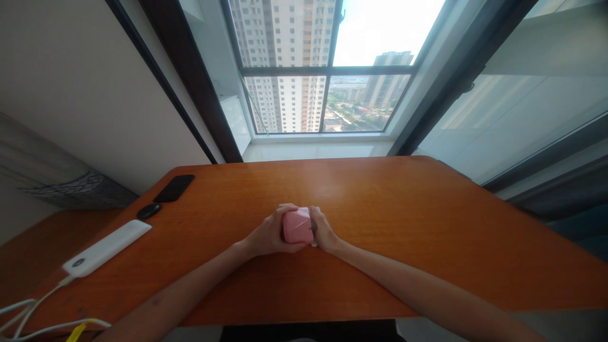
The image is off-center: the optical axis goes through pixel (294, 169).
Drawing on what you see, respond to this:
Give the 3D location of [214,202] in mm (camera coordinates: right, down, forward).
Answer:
(-272, 150, 500)

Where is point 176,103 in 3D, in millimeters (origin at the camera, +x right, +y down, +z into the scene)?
(-387, -282, 481)

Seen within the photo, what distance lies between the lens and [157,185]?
1.931ft

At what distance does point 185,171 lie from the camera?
2.170ft

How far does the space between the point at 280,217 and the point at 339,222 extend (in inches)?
7.18

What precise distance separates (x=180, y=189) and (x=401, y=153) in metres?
1.089

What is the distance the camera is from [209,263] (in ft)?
1.001

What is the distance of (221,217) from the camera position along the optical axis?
0.445 m

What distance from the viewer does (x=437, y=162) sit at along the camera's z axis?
639 millimetres

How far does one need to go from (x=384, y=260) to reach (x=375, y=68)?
262.1 cm

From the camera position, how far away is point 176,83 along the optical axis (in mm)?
466

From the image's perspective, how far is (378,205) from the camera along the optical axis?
0.444m

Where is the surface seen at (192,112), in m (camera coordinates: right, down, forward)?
(-0.378, -0.280, 0.545)

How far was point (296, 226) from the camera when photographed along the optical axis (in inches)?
12.00

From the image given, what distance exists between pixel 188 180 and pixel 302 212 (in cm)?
54.6

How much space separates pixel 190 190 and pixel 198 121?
35.4cm

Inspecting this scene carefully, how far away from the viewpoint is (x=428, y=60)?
4.680 feet
